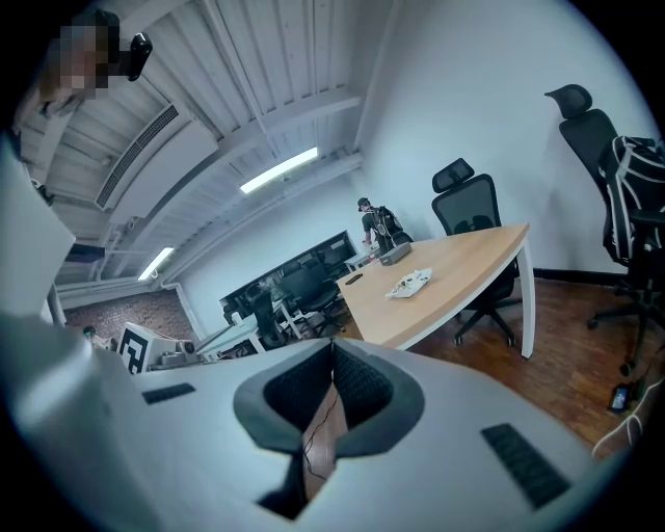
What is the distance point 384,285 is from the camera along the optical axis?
737mm

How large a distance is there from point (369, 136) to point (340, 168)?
2.699 feet

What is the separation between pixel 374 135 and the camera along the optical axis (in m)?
2.007

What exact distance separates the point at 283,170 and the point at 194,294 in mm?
3731

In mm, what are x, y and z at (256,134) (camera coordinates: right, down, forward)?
(-921, -1573, 1481)

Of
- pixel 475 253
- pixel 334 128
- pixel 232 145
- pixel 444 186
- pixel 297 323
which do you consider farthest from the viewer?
pixel 297 323

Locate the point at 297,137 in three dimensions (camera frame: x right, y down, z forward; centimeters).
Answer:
(-56.8, -209.1, 216.4)

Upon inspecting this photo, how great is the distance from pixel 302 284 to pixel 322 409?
1.748m

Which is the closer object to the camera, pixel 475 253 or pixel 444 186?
pixel 475 253

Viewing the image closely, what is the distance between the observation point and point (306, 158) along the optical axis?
1.972m

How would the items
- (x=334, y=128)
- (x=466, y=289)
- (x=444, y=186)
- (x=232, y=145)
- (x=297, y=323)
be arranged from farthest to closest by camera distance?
(x=297, y=323) → (x=334, y=128) → (x=232, y=145) → (x=444, y=186) → (x=466, y=289)

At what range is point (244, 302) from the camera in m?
3.384

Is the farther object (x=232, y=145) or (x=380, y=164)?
(x=380, y=164)

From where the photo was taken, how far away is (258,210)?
2.734 m

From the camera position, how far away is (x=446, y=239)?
874mm

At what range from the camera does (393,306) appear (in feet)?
1.648

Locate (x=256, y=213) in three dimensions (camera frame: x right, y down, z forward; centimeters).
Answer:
(-145.8, -96.9, 277.9)

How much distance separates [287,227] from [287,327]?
2084mm

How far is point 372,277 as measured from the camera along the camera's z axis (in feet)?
3.245

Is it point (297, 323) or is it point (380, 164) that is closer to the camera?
point (380, 164)

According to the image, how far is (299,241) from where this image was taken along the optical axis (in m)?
3.364

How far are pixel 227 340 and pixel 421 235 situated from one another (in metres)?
3.039

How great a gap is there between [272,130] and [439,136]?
1.879 metres
